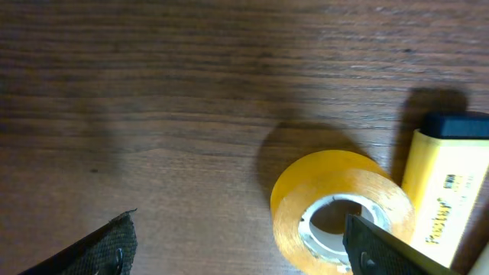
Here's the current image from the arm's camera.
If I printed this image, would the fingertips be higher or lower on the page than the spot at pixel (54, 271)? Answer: higher
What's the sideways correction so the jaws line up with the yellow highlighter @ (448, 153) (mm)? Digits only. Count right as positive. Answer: +76
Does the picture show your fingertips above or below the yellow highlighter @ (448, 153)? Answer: below
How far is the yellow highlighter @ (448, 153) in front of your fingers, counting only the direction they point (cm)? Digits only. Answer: 0.8
